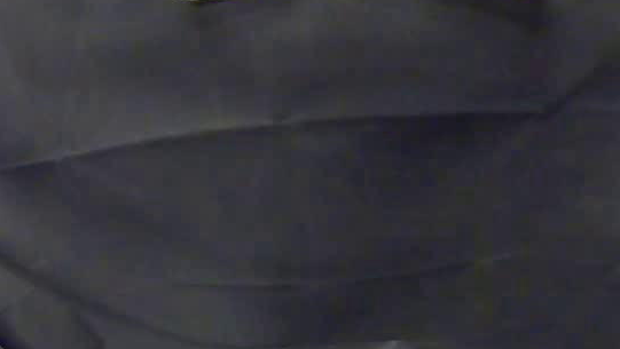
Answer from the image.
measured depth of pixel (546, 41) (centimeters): 26.3
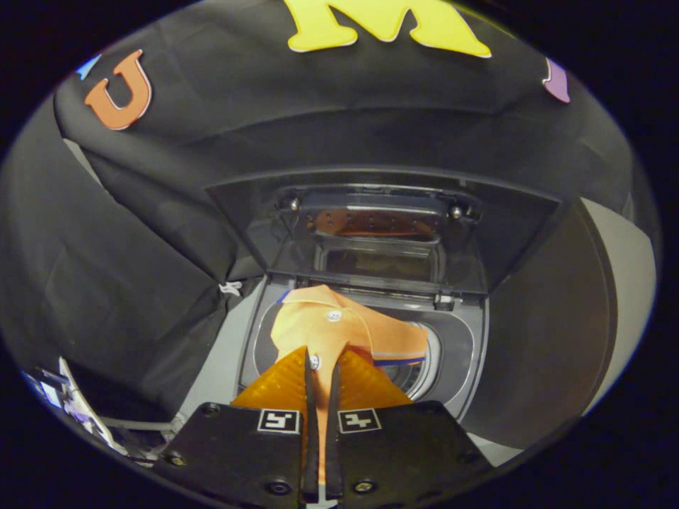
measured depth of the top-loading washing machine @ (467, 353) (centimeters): 25.0
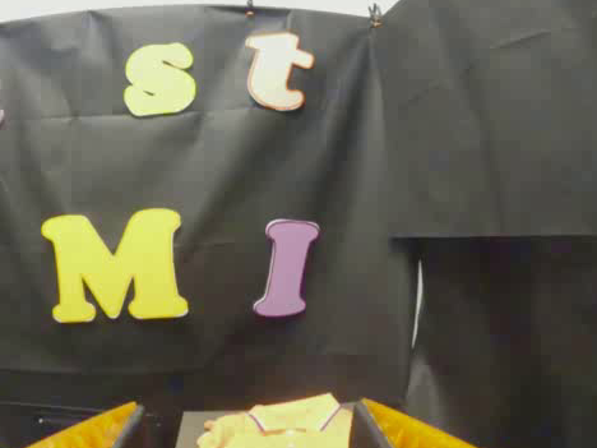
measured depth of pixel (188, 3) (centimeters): 104.0
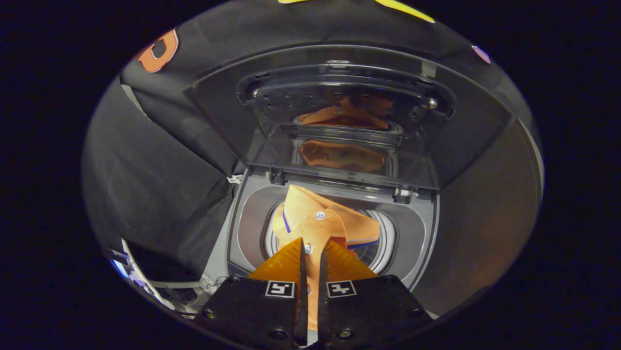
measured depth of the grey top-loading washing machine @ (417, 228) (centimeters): 19.6
